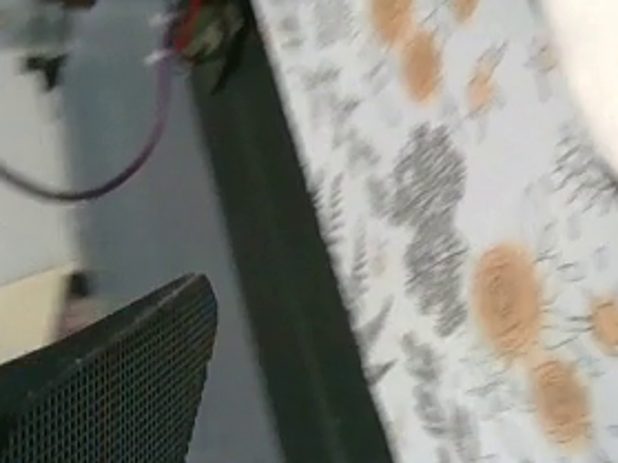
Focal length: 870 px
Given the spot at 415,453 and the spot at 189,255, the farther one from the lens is the spot at 189,255.
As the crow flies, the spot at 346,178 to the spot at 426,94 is 3.1 in.
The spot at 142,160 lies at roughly 29.4 in from the camera.
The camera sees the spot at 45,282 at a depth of 90.5 in.
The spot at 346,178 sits 16.4 in from the camera.
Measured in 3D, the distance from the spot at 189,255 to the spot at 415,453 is 12.3 in.
